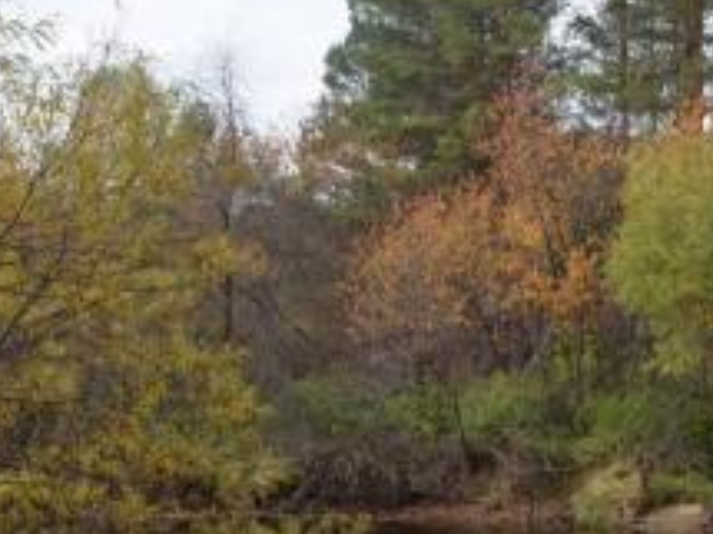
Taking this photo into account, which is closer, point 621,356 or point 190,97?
point 190,97

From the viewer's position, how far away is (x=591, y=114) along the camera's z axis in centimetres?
3976

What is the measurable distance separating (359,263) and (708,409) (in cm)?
831

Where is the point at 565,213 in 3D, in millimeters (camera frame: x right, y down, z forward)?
(4282, -1065, 34501)

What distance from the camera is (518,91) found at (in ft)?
121

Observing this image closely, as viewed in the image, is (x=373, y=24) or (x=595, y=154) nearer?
(x=595, y=154)

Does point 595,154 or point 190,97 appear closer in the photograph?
point 190,97

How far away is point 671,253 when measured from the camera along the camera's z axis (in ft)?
97.0

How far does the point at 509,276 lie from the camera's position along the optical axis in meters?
34.4

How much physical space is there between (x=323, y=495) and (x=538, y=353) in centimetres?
628

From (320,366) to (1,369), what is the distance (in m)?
26.5

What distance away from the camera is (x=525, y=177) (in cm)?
3449

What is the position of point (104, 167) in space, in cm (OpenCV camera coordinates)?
(-114, -45, 740)

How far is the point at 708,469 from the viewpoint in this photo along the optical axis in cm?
3072

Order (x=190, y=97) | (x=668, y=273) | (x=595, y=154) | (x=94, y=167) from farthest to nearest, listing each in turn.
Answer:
(x=595, y=154)
(x=668, y=273)
(x=190, y=97)
(x=94, y=167)

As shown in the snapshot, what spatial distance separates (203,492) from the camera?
9529 mm

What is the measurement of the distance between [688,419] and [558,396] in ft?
10.8

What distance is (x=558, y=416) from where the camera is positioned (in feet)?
110

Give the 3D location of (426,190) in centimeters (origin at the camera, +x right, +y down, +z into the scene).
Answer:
(159, -175, 3854)

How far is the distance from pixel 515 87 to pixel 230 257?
2830 cm

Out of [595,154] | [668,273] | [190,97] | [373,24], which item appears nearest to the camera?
[190,97]

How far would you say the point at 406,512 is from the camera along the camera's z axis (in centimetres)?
3239

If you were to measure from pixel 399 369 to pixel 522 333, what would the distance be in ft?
11.6
